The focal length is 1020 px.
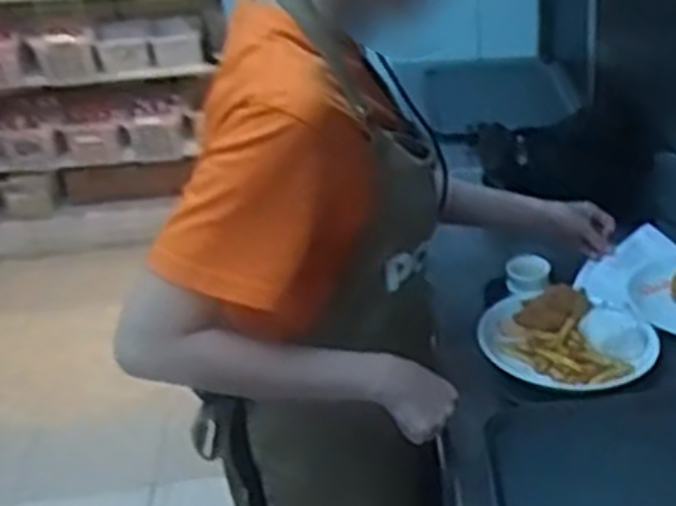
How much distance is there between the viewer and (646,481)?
1.05 metres

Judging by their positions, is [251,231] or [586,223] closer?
[251,231]

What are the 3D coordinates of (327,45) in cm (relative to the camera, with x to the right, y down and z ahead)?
(-0.4, -19.8, 102.6)

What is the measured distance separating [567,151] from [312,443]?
2.107 feet

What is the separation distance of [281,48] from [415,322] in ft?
1.13

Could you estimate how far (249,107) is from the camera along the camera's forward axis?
934 mm

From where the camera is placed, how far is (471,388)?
1.18 m

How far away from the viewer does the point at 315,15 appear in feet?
3.38

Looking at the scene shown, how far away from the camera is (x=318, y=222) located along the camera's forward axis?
0.99 meters

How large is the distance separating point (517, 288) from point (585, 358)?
0.572 feet

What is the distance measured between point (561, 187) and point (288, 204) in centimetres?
70.1

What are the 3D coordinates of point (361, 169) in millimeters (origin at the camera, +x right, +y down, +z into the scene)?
(28, -79, 1012)

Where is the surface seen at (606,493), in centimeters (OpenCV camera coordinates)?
(28.6, 25.9, 104.9)

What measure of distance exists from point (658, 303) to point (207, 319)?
619 millimetres

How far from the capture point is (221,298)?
961mm

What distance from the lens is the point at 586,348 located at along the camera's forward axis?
1.19 meters

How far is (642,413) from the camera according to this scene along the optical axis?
1.12 meters

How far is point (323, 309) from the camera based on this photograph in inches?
41.27

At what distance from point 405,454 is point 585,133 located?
1.992 ft
